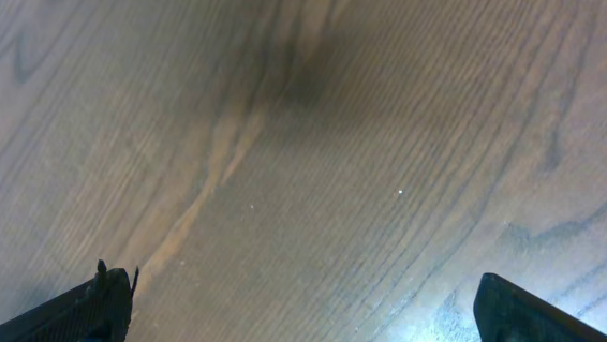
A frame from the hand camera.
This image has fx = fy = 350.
**From where the camera sits, does the point at x=507, y=147 lie nearer than the point at x=134, y=160? Reply YES or NO.**
YES

**Estimate the camera's range to the point at x=583, y=102. (Unit: cm)**
About 21.3 cm from the camera.

**How far away from the viewer does the point at x=390, y=181 sit, in cm?**
I'd estimate 24.5 cm.

**ok so the point at x=425, y=150 and the point at x=230, y=76, which one is further away from the camera in this shot**
I think the point at x=230, y=76.

**The point at x=386, y=124 to the point at x=425, y=150, how far, in cm?**
3.2 cm or so.

**Tell me the distance from the camera to the point at x=386, y=124. (Unit: cm)**
About 24.7 cm from the camera.

